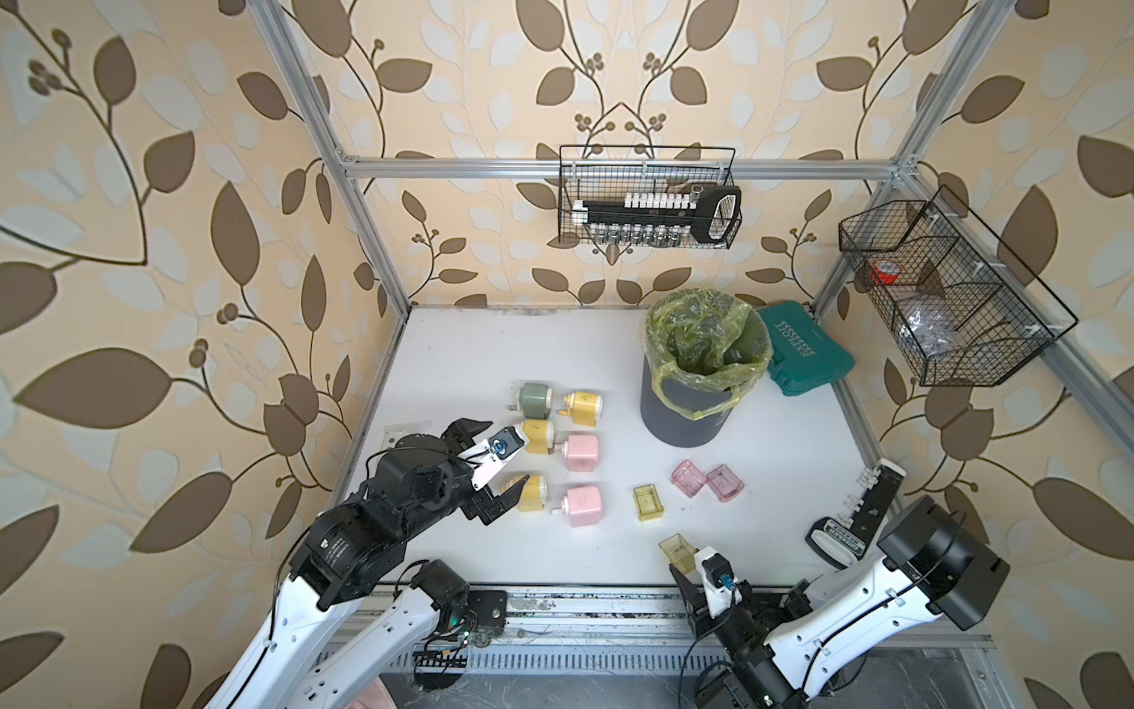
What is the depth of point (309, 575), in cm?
43.1
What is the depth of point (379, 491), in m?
0.459
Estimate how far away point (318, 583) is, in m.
0.425
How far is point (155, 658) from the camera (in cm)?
56.1
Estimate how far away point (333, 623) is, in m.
0.420
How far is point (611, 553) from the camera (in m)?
0.829
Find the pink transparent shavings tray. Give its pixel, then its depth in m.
(686, 475), 0.917 m
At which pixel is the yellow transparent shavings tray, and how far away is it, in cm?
(650, 507), 87.5 cm
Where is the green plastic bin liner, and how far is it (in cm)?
(703, 347), 90.5 cm
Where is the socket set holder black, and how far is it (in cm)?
(707, 215), 84.8 cm
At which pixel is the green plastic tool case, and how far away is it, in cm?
(807, 355), 105.6 cm
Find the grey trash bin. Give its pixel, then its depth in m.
(677, 428), 0.980 m
